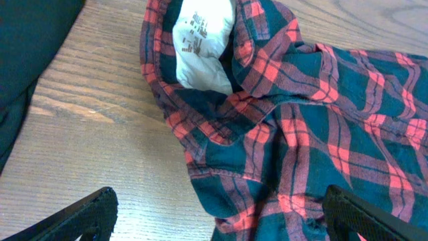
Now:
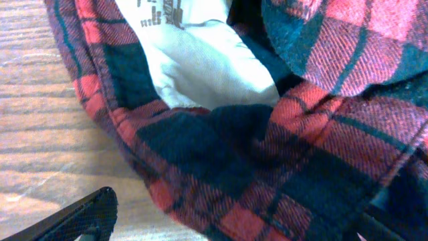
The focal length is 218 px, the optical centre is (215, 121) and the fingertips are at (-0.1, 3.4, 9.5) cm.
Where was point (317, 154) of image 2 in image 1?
[240, 115]
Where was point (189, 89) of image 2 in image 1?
[193, 83]
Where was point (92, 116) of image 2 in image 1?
[149, 82]
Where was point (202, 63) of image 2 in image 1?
[203, 73]
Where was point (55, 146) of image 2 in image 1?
[120, 92]
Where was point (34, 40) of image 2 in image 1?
[122, 40]
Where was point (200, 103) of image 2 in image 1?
[198, 90]
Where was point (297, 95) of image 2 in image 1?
[238, 93]
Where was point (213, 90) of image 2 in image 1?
[206, 85]
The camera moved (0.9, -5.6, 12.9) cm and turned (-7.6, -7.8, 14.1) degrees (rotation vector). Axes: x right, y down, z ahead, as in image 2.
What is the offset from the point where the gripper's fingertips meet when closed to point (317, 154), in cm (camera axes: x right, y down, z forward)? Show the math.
In image 1: (240, 115)
Lens distortion: small
Without the rotation = (240, 115) rotated by (7.6, 7.8, -14.1) degrees = (265, 76)
Parallax in y = 76 - 154 = -78 px
Pixels from centre = 76 - 121 = -45 px
Depth = (focal length * move down - pixels from centre * move ahead) / parallax = (218 * (-5.6) - (-45) * 12.9) / (-78) = (-1220.8 - (-580.5)) / (-78) = -640.3 / (-78) = 8.2 cm
Right of the camera = (x - centre x) * depth / focal length = (317 - 215) * 8.2 / 218 = 3.8 cm
Down from the camera = (y - centre y) * depth / focal length = (154 - 121) * 8.2 / 218 = 1.2 cm
Offset = (right, down, depth) - fingertips = (3.8, 1.2, 8.2) - (-0.1, 3.4, 9.5) = (3.9, -2.2, -1.3) cm
Is that point where the fingertips would close? no
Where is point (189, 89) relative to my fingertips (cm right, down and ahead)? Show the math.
In image 1: (193, 83)
Lens distortion: small
Without the rotation = (193, 83) rotated by (7.6, 7.8, -14.1) degrees = (210, 56)
Parallax in y = 56 - 89 = -33 px
Pixels from centre = 56 - 121 = -65 px
Depth = (focal length * move down - pixels from centre * move ahead) / parallax = (218 * (-5.6) - (-65) * 12.9) / (-33) = (-1220.8 - (-838.5)) / (-33) = -382.3 / (-33) = 11.6 cm
Right of the camera = (x - centre x) * depth / focal length = (189 - 215) * 11.6 / 218 = -1.4 cm
Down from the camera = (y - centre y) * depth / focal length = (89 - 121) * 11.6 / 218 = -1.7 cm
Offset = (right, down, depth) - fingertips = (-1.4, -1.7, 11.6) - (-0.1, 3.4, 9.5) = (-1.3, -5.1, 2.1) cm
Is that point where the fingertips would close? no
